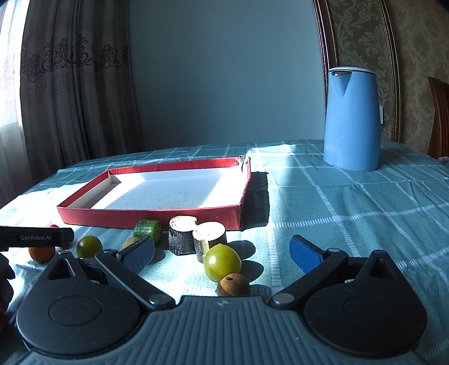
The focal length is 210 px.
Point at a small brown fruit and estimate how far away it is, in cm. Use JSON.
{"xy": [234, 284], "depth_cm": 14.3}
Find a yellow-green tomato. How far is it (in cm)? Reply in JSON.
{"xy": [222, 261], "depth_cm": 17.3}
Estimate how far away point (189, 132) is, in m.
1.306
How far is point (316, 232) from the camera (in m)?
0.232
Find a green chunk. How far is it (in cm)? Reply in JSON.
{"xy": [145, 227], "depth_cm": 23.3}
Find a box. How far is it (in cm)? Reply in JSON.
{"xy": [208, 190], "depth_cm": 36.8}
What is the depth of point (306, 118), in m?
1.023
